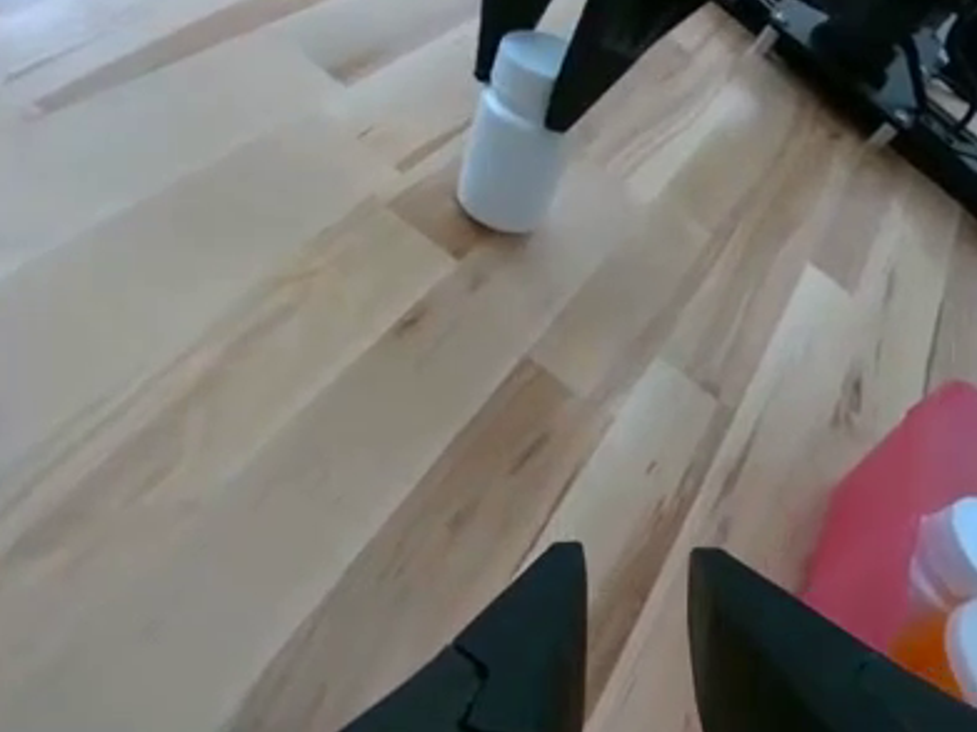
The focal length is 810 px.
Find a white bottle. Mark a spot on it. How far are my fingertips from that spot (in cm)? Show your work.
Where the fingertips would meet: at (647, 591), depth ~ 11.0 cm
White bottle: at (513, 156), depth ~ 31.6 cm
Ahead = object depth - fingertip depth = 31.6 - 11.0 = 20.6 cm
Right of the fingertips ~ -3.3 cm
Down from the fingertips ~ -13.4 cm
Straight-line distance = sqrt(ahead**2 + right**2 + down**2) = sqrt(20.6**2 + (-3.3)**2 + (-13.4)**2) = 24.8 cm
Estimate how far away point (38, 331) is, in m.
0.24
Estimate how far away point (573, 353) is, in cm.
33.2
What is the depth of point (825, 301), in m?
0.44
